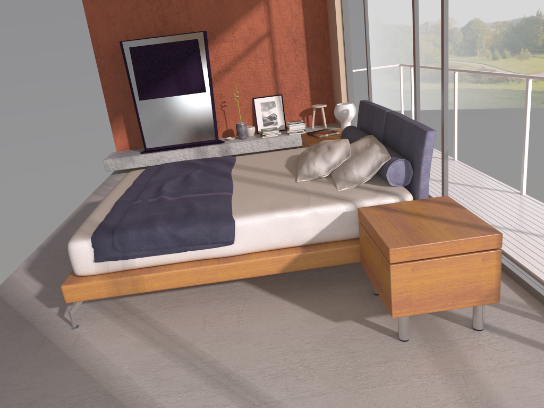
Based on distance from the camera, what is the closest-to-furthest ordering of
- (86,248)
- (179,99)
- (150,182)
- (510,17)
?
1. (86,248)
2. (150,182)
3. (179,99)
4. (510,17)

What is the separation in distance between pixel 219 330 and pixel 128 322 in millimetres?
639

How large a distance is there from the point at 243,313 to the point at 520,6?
70.2ft

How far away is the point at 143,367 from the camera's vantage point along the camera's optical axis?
8.35 feet

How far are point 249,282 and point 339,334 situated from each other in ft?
2.95

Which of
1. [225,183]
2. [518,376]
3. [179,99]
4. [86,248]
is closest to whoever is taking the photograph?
[518,376]

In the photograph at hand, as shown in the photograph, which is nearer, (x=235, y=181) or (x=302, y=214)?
(x=302, y=214)

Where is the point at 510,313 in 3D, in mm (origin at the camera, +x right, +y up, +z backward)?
(1323, -608, -2609)

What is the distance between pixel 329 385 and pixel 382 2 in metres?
23.4

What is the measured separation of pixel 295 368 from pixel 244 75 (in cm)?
556

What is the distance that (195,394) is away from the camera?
2291 mm

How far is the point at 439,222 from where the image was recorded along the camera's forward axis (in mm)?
2505

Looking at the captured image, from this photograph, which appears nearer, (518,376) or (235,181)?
(518,376)

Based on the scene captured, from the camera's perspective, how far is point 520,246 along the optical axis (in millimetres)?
3183

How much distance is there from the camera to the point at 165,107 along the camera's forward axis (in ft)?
22.3

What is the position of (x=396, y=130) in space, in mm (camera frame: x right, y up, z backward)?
(912, 537, -3465)

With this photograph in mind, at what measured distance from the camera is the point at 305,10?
6943 mm

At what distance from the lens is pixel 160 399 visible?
2.29 metres

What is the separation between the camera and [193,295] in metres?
3.24

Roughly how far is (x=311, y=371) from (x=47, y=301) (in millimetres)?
2113

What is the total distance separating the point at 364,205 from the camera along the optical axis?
297cm

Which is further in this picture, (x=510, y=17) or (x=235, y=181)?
(x=510, y=17)

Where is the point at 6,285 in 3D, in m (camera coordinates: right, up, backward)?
(-2.12, -0.65, -3.76)
